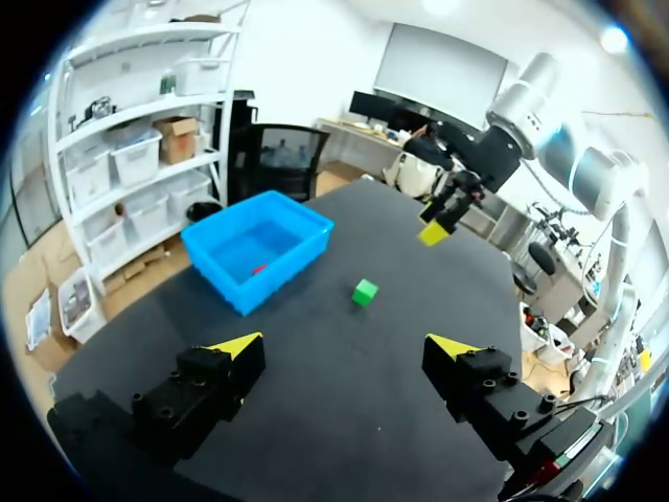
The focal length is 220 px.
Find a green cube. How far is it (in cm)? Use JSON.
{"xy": [366, 290], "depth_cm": 36.3}
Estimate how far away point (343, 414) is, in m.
0.22
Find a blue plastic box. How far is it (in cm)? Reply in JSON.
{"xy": [249, 248], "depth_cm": 39.9}
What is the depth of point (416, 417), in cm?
23.5
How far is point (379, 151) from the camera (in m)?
2.93
